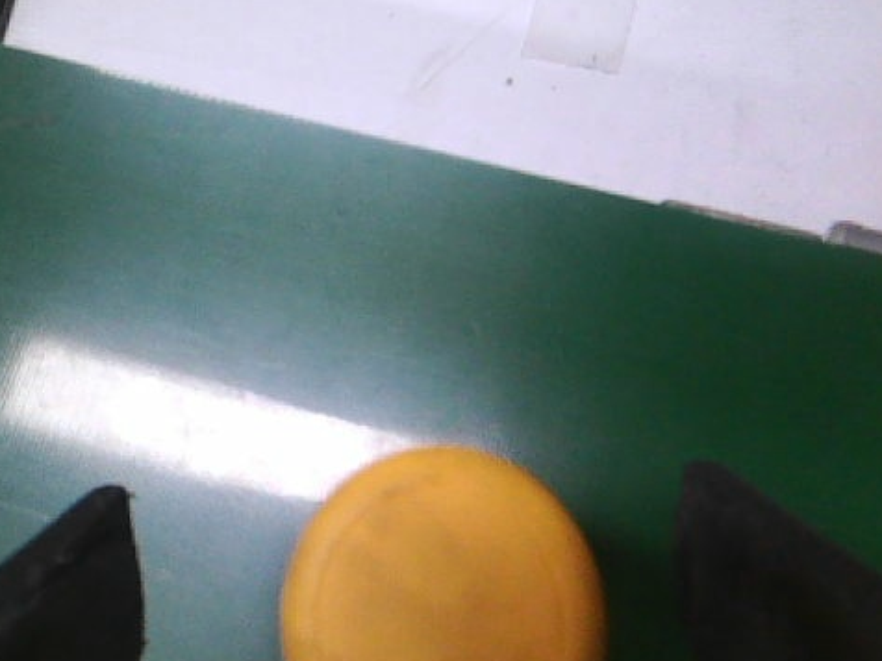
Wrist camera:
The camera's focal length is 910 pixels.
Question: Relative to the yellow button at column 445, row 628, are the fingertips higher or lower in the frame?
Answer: higher

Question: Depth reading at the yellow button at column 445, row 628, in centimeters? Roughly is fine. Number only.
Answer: 12

